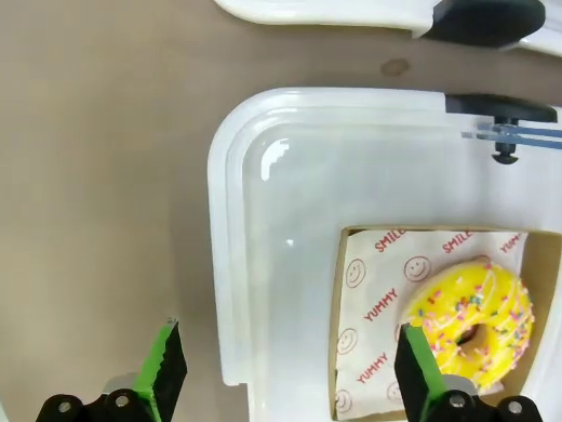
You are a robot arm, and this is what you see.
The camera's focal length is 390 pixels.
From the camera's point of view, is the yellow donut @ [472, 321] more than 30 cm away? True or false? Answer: false
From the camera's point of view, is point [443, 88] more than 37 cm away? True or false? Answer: false
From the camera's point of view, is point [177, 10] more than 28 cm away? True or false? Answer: false
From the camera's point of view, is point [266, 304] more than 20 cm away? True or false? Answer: true
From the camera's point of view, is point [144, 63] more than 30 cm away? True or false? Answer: false
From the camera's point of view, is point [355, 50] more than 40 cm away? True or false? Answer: false
